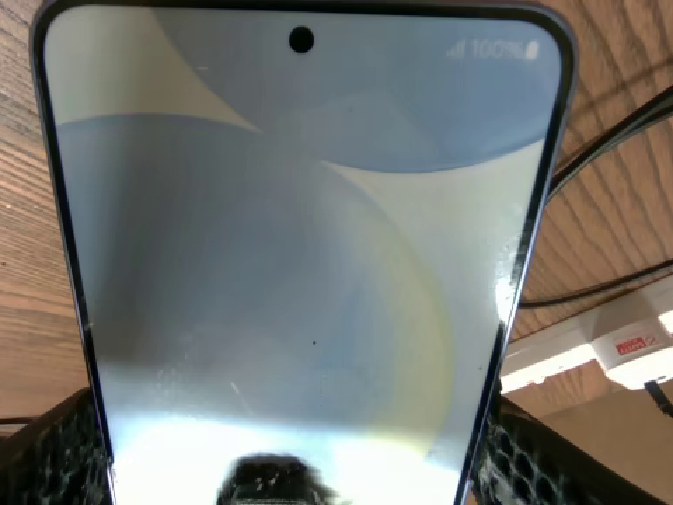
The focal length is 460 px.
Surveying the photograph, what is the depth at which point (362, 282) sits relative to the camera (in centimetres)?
7.3

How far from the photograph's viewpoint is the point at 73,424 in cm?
7.5

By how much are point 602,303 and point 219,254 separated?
1.252ft

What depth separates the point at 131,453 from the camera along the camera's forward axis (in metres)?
0.087

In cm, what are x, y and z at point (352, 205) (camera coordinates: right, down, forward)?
(0.2, -0.7, 6.8)

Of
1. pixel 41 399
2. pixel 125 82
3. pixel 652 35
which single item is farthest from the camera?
pixel 41 399

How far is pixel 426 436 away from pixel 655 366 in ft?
1.115

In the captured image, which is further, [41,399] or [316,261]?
[41,399]

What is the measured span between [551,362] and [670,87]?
259 millimetres

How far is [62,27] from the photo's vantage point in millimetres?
55

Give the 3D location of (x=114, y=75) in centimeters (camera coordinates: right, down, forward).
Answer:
(-3.0, -2.4, 5.8)

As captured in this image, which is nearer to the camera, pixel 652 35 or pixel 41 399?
pixel 652 35

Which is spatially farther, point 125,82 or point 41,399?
point 41,399

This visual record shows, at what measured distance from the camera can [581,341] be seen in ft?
1.226

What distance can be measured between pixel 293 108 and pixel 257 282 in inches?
1.09

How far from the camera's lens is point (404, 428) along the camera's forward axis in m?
0.087

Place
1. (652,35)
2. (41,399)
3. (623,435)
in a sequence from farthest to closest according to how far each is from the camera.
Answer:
1. (623,435)
2. (41,399)
3. (652,35)

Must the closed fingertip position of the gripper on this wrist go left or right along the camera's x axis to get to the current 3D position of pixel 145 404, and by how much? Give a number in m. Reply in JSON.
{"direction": "left", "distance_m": 0.027}

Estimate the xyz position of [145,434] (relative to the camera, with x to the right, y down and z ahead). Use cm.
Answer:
(-3.7, 3.5, 8.5)

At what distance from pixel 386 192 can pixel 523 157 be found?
19 mm

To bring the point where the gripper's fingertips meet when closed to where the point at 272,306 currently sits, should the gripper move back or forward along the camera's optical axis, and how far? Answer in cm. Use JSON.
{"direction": "back", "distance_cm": 2.0}

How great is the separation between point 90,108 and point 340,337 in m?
0.052

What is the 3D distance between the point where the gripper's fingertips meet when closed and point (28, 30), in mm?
118

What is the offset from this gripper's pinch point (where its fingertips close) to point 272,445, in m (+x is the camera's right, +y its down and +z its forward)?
(-0.004, 0.004, -0.007)

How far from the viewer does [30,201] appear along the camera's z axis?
15.6cm

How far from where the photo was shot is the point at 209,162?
0.064 m

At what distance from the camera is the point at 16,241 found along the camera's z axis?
0.171 m
